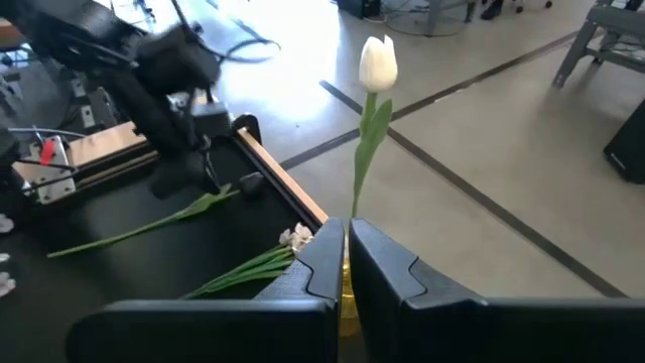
- the white tulip seen at (378, 63) - width: 3.2 centimetres
- camera depth of the white tulip seen at (378, 63): 27.3 centimetres
